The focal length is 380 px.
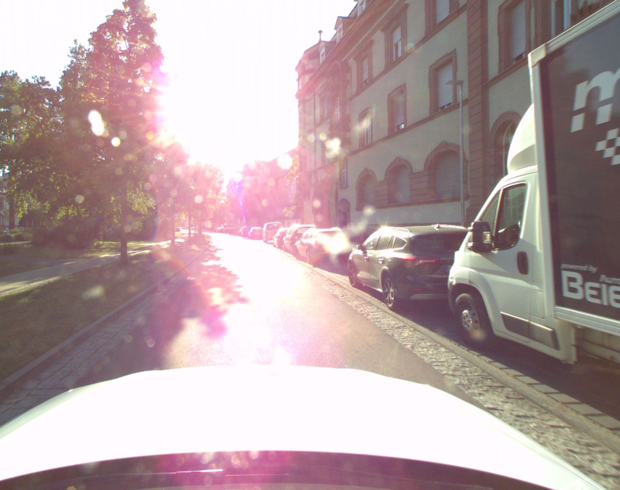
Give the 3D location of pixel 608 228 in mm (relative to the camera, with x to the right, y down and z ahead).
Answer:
(2073, -127, 3107)

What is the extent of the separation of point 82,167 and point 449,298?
35.2 feet

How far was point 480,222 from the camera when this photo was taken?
472 centimetres

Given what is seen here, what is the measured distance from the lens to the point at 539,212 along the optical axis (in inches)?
146

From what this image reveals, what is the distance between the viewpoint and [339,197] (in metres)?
31.3

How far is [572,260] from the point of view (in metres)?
3.42

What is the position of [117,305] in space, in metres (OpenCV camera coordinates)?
(-3.60, 1.13, 6.51)

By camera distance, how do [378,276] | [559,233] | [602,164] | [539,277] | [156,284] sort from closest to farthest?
[602,164]
[559,233]
[539,277]
[378,276]
[156,284]

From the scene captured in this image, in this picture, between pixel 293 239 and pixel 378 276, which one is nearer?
pixel 378 276

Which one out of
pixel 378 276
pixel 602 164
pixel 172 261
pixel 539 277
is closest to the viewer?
pixel 602 164

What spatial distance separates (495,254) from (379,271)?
330 cm

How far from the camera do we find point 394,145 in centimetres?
2314

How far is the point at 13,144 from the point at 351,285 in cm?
2958

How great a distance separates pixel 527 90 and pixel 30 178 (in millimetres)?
28613

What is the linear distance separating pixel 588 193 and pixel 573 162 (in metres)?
0.27

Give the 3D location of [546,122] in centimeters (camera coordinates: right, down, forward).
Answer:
(192, -102, 349)

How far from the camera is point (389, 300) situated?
714 centimetres

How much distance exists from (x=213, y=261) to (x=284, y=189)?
56351 millimetres

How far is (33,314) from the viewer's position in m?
5.43

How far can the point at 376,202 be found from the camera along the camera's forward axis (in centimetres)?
2535

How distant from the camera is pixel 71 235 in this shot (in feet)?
59.3

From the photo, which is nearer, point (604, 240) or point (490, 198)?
point (604, 240)

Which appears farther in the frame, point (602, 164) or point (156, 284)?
point (156, 284)
